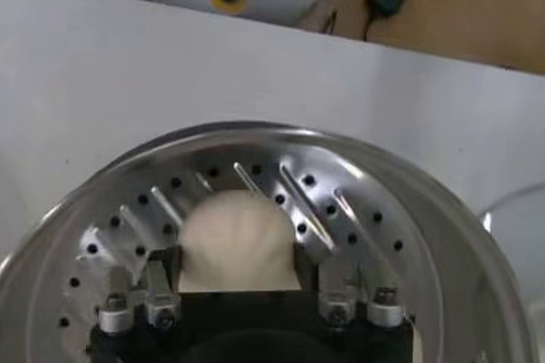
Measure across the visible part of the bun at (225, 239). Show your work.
Physical size ≈ 6.4 cm
Edges: (180, 241), (293, 238)
Size in pixels = √((293 − 180)² + (241 − 238)²) = 113 px
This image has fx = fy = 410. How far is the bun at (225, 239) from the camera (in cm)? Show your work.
Depth = focal length × physical size ÷ size in pixels = 410 × 6.4 ÷ 113 = 23.2 cm
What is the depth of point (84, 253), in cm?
26.0
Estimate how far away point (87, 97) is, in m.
0.395
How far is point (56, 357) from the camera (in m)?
0.269
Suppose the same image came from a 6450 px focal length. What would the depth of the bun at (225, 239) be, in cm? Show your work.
Depth = focal length × physical size ÷ size in pixels = 6450 × 6.4 ÷ 113 = 365.3 cm
